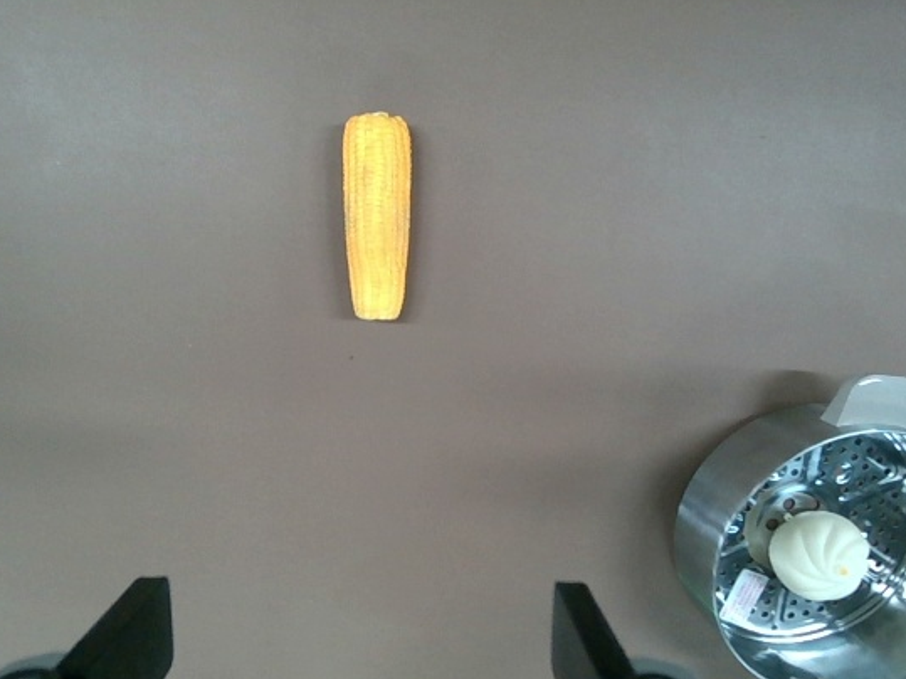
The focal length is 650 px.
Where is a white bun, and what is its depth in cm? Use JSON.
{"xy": [817, 555], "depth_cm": 55.0}
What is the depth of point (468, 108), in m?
0.510
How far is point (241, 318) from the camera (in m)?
0.539
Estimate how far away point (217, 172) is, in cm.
51.4
